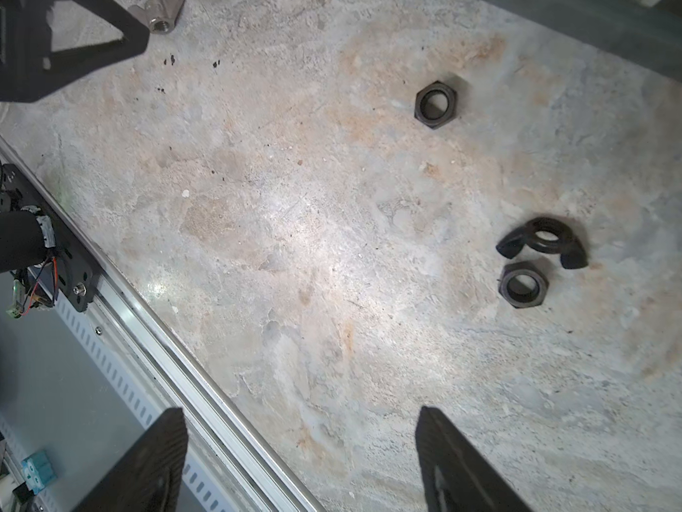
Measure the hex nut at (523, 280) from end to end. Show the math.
True size ≈ 2.3 cm
Edge pixels: (523, 261), (523, 307)
Apparent size = 307 - 261 = 46 px
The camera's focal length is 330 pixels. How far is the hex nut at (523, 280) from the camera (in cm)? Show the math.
Distance from the camera = focal length · true size / apparent size = 330 · 2.3 / 46 = 16.5 cm
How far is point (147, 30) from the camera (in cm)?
21.1
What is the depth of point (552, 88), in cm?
16.5
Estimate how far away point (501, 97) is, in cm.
17.5
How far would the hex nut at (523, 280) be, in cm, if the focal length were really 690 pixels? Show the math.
Distance from the camera = focal length · true size / apparent size = 690 · 2.3 / 46 = 34.5 cm
